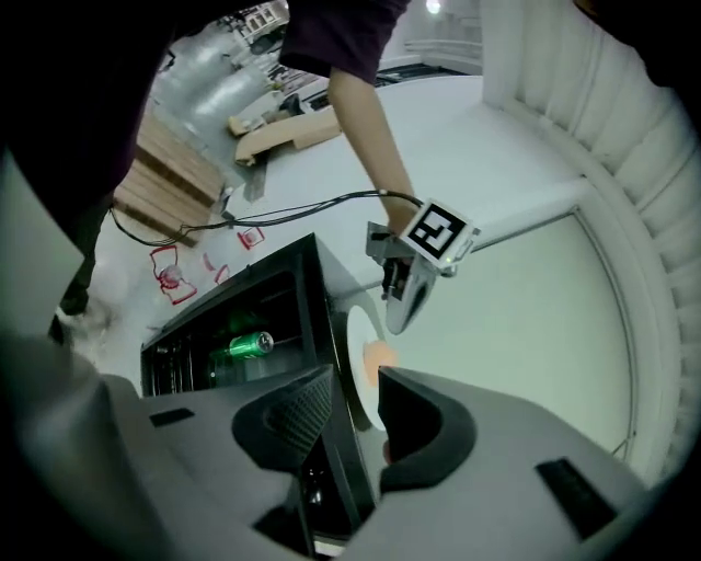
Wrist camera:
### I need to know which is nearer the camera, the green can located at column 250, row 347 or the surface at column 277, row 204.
the green can located at column 250, row 347

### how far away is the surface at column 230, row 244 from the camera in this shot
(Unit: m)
0.91 meters

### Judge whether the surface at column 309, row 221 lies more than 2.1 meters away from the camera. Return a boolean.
false

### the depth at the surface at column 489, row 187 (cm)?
65 centimeters

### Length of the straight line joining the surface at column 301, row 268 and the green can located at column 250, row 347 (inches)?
13 inches

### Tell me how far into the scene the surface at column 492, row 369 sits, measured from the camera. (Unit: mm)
591 millimeters

